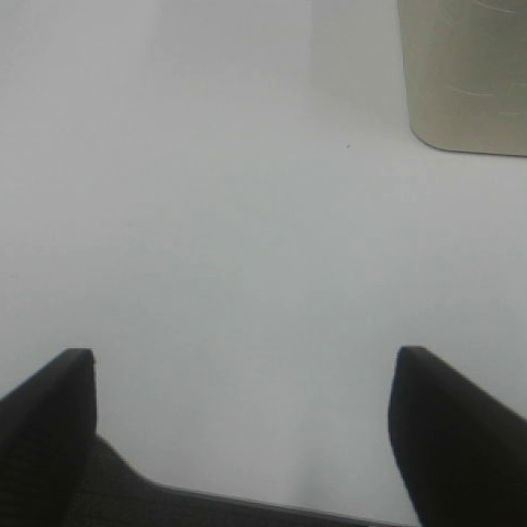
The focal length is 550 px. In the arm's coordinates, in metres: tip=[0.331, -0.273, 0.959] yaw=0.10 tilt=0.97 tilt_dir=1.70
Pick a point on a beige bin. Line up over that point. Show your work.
Beige bin: pixel (495, 77)
Going straight down, the gripper lands: below the picture
Error right in the picture ≈ 0.176 m
Error up in the picture ≈ 0.270 m
Picture right, in the arm's axes = (cos(yaw), sin(yaw)) = (cos(0.10), sin(0.10)) = (0.995, 0.100)
Picture up, in the arm's axes = (-sin(yaw), cos(yaw)) = (-0.100, 0.995)
Move = error right * picture right + error up * picture up = 0.176 * (0.995, 0.100) + 0.270 * (-0.100, 0.995) = (0.148, 0.286) m
Goal = tip + move = (0.331, -0.273) + (0.148, 0.286) = (0.479, 0.013) m
Distance to move = sqrt(0.148^2 + 0.286^2) = 0.322 m
Lined up already (within 0.02 m)? 0.322 >= 0.02, so no
